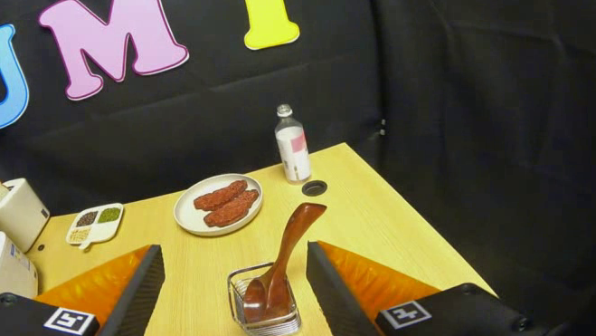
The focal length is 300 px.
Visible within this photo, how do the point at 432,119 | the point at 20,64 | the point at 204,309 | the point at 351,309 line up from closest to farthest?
the point at 351,309 → the point at 204,309 → the point at 20,64 → the point at 432,119

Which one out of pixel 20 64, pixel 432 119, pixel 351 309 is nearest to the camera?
pixel 351 309

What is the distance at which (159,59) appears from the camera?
2.015ft

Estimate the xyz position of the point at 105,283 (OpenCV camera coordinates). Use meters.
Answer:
(-0.075, 0.061, 0.093)

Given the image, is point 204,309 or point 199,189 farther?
point 199,189

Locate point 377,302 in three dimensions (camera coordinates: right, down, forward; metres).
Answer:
(0.033, 0.059, 0.098)

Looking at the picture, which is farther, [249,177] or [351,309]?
[249,177]

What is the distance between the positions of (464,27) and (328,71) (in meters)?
0.431

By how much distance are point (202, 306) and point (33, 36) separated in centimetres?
82.2

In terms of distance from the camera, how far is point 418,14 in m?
0.653

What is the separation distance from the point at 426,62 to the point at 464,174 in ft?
1.250

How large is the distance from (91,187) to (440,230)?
1155 mm

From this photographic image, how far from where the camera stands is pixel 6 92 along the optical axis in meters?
0.464

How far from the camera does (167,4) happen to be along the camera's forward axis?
1.800 ft

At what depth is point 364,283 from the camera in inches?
4.45

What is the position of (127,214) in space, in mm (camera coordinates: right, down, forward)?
(-419, 151, 638)

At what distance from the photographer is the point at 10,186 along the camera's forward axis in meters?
0.504

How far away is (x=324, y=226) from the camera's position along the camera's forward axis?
52.3 centimetres

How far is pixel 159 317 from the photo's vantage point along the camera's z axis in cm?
37.9

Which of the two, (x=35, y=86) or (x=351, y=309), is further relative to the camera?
(x=35, y=86)

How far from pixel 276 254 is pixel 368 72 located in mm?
679

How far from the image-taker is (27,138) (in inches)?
21.93

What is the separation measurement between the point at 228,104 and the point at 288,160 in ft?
0.890
